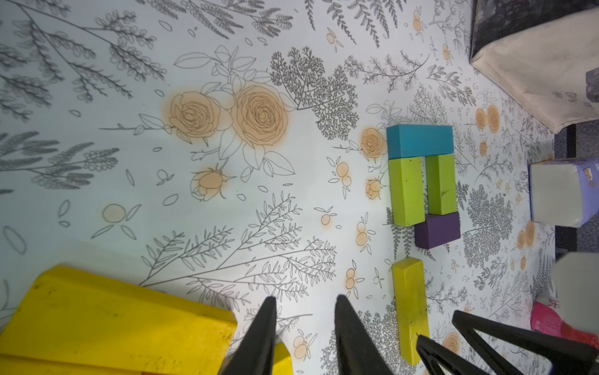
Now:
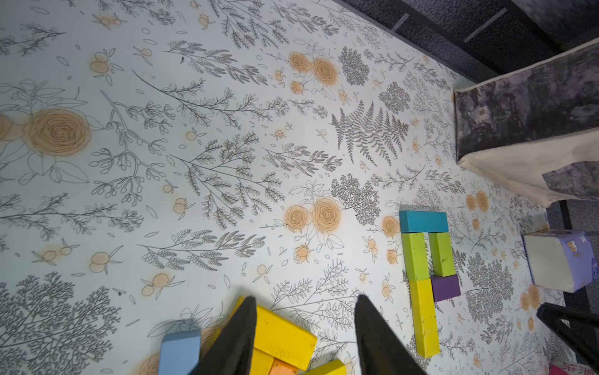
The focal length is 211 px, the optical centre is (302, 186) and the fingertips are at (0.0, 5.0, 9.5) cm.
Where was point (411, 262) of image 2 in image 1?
[402, 199]
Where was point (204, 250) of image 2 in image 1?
out of view
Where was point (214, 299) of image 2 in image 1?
out of view
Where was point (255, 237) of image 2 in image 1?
[89, 148]
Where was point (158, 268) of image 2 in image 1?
out of view
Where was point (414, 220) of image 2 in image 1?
[409, 138]
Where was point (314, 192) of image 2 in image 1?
[235, 70]
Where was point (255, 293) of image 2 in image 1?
[97, 261]
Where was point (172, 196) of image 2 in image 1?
out of view
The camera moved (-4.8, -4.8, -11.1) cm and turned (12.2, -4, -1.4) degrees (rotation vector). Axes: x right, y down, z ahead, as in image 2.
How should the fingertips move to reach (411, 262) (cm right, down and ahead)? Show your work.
Same point in image 1: (402, 199)
Lens distortion: small, but non-square pixels can throw off triangulation
Estimated depth: about 29.4 cm
Right of the camera: about 15.3 cm
Down from the camera: about 9.8 cm
From the fingertips = (right, down, depth) - fingertips = (15.3, 9.8, 29.4) - (0.0, 5.0, 9.5) = (15.3, 4.8, 19.9) cm
Between the fingers? no
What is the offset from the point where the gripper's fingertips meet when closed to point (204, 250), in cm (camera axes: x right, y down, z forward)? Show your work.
Same point in image 1: out of view, so can't triangulate
Estimated depth: about 20.2 cm
Right of the camera: about -9.4 cm
Down from the camera: about 5.7 cm
From the fingertips = (right, down, depth) - fingertips = (-9.4, 5.7, 20.2) - (0.0, 5.0, 9.5) = (-9.4, 0.7, 10.7) cm
Between the fingers? no
